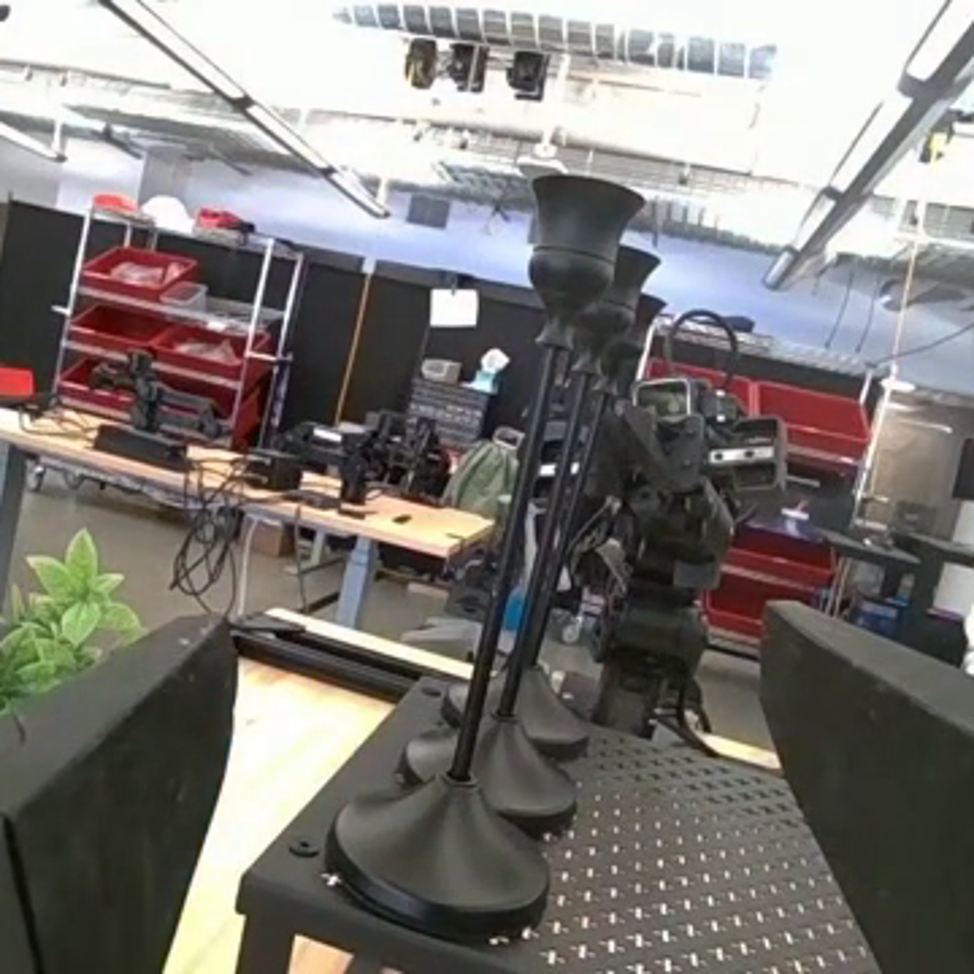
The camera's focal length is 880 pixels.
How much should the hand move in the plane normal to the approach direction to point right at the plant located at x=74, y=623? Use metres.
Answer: left 0.156 m, down 0.118 m
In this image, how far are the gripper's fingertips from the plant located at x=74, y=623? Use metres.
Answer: about 0.297 m
